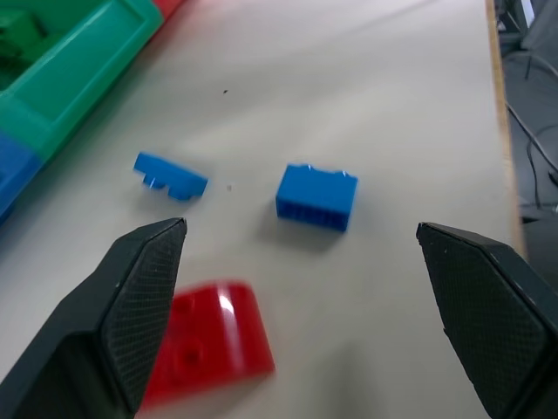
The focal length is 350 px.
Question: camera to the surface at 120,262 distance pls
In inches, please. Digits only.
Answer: 2.7

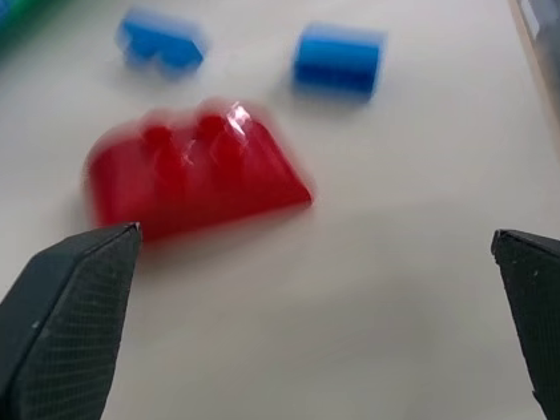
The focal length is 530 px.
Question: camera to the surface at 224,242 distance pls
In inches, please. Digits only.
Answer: 6.1

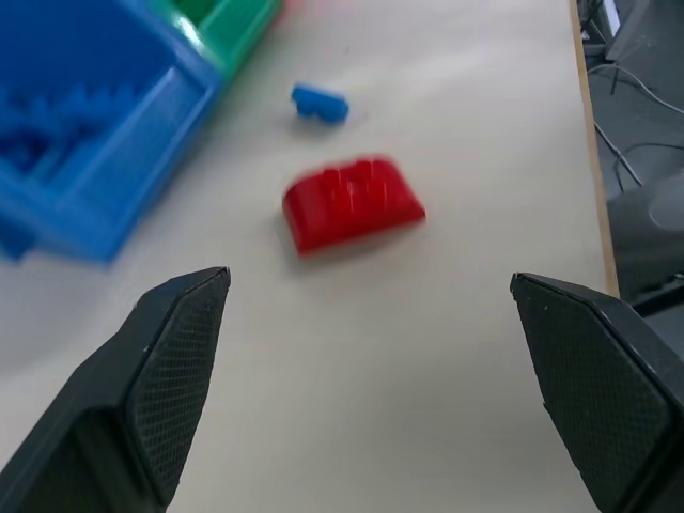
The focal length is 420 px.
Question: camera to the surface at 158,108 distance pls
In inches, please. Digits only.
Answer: 8.2

